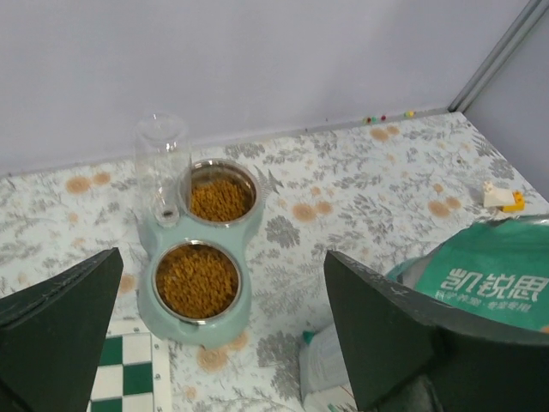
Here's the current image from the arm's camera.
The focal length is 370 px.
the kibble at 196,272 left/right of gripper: left
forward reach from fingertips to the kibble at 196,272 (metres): 0.18
